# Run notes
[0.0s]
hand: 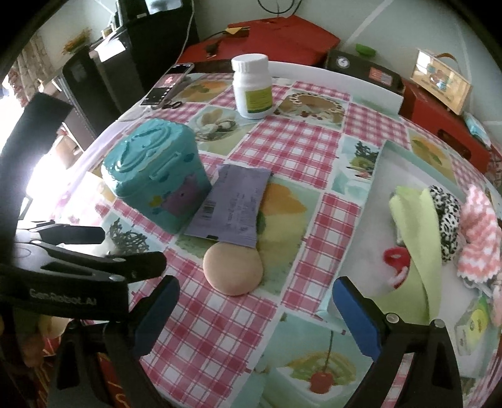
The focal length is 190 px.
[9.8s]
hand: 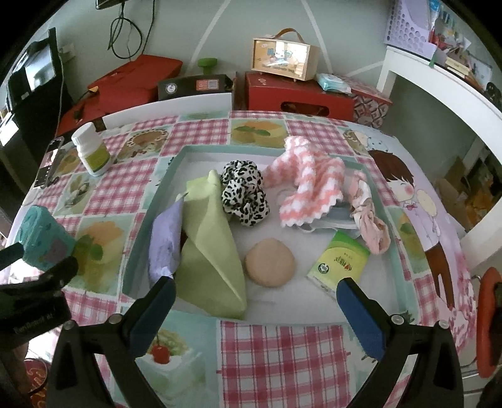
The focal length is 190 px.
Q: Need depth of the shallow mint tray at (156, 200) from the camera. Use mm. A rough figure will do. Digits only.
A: 217
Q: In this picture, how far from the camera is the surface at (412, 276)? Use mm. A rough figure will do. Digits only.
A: 190
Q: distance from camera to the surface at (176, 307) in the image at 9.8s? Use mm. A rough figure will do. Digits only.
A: 170
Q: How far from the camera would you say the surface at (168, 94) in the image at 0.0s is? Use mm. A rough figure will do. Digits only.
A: 340
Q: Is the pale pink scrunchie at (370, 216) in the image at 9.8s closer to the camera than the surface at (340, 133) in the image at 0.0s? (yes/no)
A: yes
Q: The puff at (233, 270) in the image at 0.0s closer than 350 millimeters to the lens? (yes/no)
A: yes
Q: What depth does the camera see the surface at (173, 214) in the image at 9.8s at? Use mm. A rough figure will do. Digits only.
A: 179
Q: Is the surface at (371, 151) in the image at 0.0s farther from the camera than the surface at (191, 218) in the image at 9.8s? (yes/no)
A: yes
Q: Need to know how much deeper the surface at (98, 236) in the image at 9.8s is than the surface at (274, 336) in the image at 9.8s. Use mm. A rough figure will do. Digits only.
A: 50
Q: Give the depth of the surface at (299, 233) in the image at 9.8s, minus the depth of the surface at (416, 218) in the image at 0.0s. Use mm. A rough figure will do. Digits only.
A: 86
